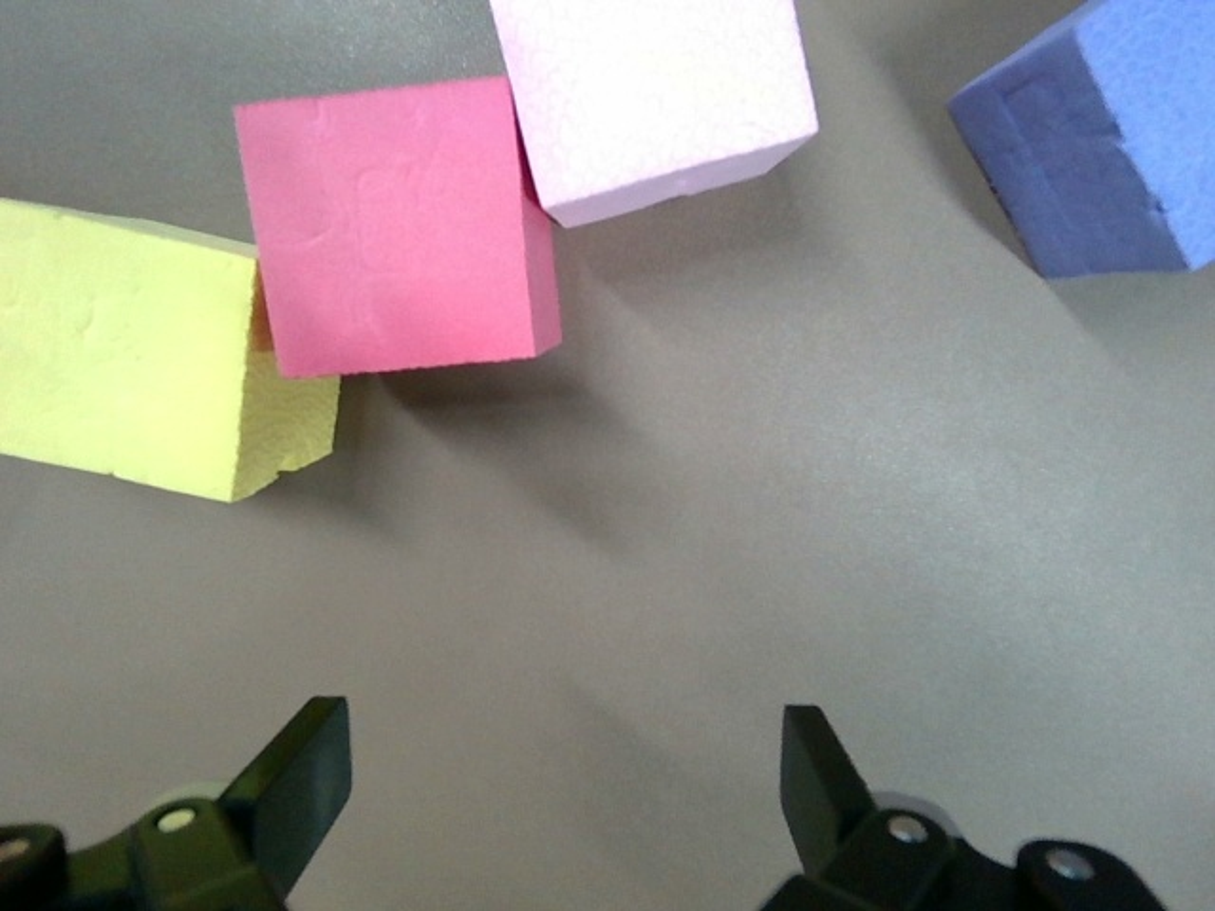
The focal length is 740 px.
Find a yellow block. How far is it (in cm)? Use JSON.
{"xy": [141, 378], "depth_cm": 17.0}
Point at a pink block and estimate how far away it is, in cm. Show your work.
Pixel: (403, 232)
Edge pixels: (384, 89), (413, 366)
Size in the image = √((413 − 384)² + (366 − 89)²) = 279 px
True size ≈ 5.9 cm
Depth = focal length × true size / size in the image = 740 × 5.9 / 279 = 15.6 cm
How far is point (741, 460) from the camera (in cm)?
23.0
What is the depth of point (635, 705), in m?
0.25
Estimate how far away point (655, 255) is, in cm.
21.7
